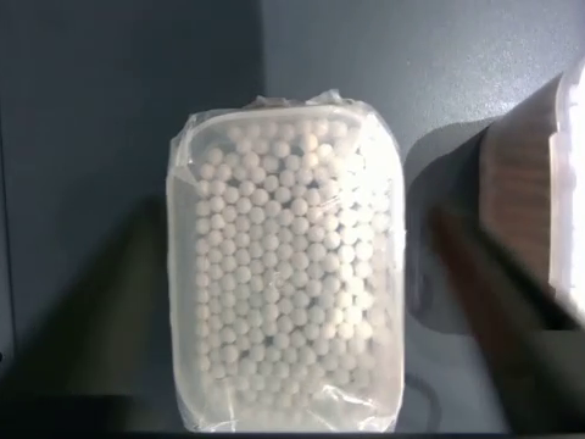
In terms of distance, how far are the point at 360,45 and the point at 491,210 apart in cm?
9.2

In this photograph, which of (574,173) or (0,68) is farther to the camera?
(0,68)

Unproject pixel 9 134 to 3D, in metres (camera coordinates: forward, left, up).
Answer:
(0.209, 0.155, 0.047)

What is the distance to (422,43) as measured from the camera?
0.179 metres

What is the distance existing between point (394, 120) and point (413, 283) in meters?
0.073

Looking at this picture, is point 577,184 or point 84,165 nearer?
point 577,184

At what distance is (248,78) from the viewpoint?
0.193 meters

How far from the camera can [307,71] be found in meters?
0.188

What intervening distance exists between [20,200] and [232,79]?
0.135 meters

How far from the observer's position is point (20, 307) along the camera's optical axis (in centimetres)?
20.7

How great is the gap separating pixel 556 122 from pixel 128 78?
0.190 m

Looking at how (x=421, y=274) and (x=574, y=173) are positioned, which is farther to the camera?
(x=421, y=274)

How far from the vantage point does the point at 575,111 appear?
3.97 inches

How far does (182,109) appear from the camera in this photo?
0.199 m

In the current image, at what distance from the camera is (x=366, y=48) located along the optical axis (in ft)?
0.602

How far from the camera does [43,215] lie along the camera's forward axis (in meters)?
0.216

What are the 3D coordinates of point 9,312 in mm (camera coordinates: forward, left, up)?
(201, 151, -50)

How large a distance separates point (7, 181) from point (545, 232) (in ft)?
0.803

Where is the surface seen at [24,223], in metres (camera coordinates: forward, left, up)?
(0.213, 0.149, -0.002)

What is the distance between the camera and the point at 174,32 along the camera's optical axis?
0.201 meters

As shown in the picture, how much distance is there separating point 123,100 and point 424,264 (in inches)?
6.75
